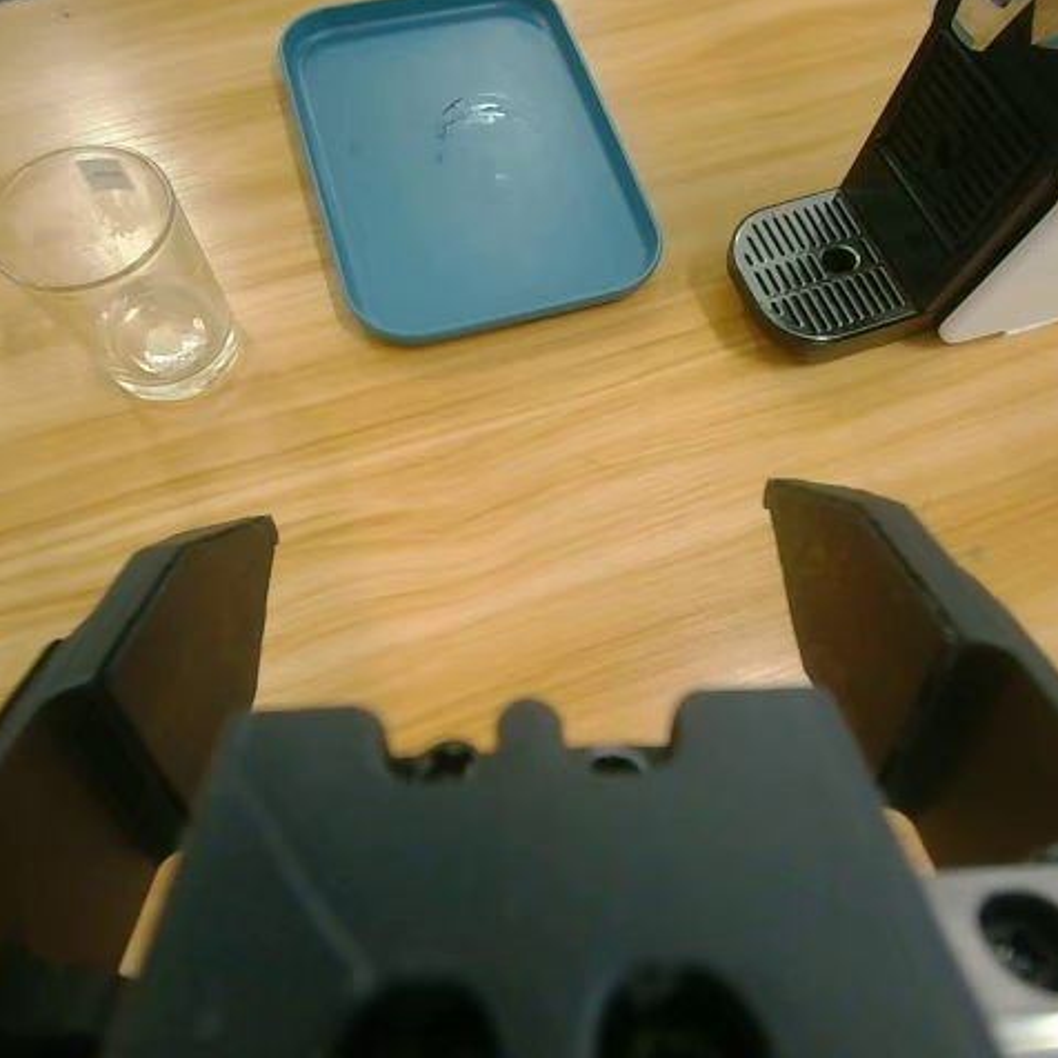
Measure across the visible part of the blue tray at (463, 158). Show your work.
Physical size ≈ 17.5 cm
Edge pixels: (312, 197), (607, 115)
Size in the image = √((607 − 312)² + (197 − 115)²) = 306 px
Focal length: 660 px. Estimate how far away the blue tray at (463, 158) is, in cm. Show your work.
Depth = focal length × physical size ÷ size in the image = 660 × 17.5 ÷ 306 = 37.7 cm
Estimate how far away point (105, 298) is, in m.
0.252
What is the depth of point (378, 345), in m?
0.335
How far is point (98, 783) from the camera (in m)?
0.076
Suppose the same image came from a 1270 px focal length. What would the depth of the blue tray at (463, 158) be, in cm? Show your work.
Depth = focal length × physical size ÷ size in the image = 1270 × 17.5 ÷ 306 = 72.6 cm
